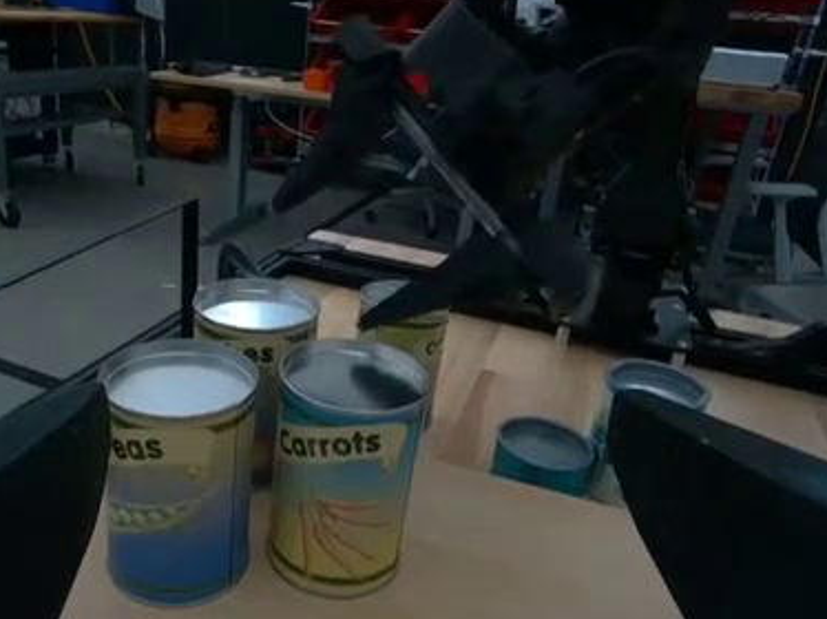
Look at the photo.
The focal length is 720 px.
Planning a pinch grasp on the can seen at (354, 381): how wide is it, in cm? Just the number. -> 6.0
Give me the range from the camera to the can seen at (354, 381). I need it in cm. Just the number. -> 31.5
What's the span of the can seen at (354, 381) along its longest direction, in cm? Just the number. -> 11.7
